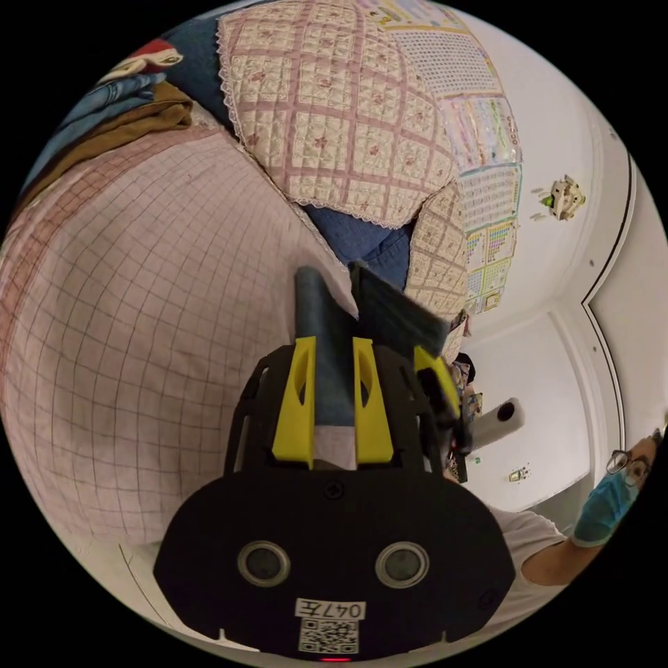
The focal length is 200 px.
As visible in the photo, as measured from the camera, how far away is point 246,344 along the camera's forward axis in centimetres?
21.0

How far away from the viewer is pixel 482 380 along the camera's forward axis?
2.243 meters

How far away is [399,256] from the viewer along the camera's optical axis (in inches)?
29.67

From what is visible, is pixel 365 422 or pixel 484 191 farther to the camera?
pixel 484 191

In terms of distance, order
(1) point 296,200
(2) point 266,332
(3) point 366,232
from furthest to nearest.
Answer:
(3) point 366,232 → (1) point 296,200 → (2) point 266,332

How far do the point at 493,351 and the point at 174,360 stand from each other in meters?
3.118

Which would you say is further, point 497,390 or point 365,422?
point 497,390

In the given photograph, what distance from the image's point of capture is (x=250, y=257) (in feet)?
0.825

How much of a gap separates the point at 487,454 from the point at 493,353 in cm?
140.0

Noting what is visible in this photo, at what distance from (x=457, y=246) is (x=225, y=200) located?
1.007 meters

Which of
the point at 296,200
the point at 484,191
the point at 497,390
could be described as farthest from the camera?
the point at 497,390

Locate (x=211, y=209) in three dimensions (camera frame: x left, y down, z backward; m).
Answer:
(0.172, -0.180, -0.200)

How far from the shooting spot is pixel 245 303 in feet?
0.734

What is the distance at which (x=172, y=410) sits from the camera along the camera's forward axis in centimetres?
11.8

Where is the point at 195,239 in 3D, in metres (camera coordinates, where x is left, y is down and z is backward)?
(0.163, -0.117, -0.174)

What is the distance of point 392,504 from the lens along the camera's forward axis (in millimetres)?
43

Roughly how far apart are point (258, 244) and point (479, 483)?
345.1cm

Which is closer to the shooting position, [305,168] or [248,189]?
[248,189]

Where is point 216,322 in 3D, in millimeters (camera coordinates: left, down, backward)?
(125, -19, -181)

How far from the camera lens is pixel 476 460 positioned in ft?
6.544

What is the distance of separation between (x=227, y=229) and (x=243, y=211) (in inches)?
2.75

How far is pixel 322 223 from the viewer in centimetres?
54.2

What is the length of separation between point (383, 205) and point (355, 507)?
0.697m
